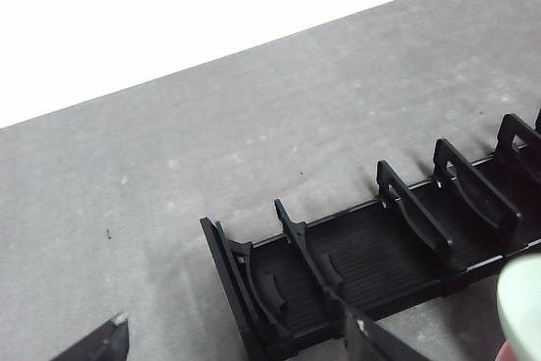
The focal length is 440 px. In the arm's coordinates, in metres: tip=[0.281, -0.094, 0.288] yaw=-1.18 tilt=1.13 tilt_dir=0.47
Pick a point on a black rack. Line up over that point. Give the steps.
Black rack: at (405, 248)
Spot straight below the gripper: below the picture
Gap right in the picture: about 0.120 m
Gap up in the picture: about 0.211 m
Picture right, in the arm's axes = (cos(yaw), sin(yaw)) = (cos(-1.18), sin(-1.18)) = (0.381, -0.925)
Picture up, in the arm's axes = (-sin(yaw), cos(yaw)) = (0.925, 0.381)
Move = gap right * picture right + gap up * picture up = 0.120 * (0.381, -0.925) + 0.211 * (0.925, 0.381) = (0.241, -0.031) m
Goal = tip + move = (0.281, -0.094) + (0.241, -0.031) = (0.522, -0.125) m
Distance to move = sqrt(0.241^2 + (-0.031)^2) = 0.243 m
Lined up to begin with (within 0.02 m)? 0.243 >= 0.02, so no
